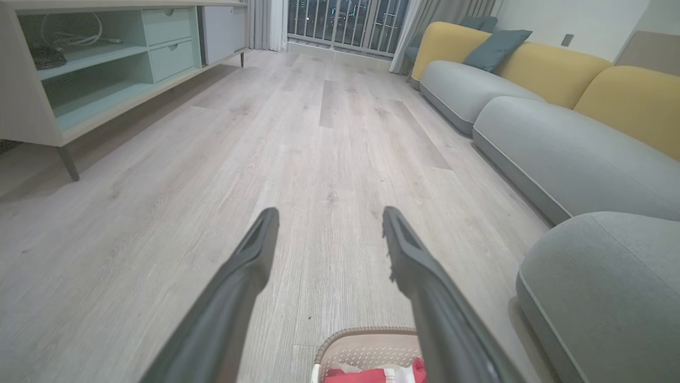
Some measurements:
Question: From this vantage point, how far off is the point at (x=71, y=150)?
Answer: 0.990 metres

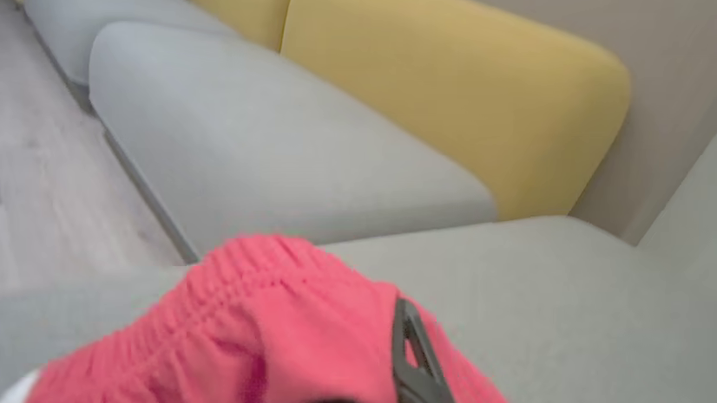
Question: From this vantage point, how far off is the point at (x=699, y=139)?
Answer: 0.973 metres

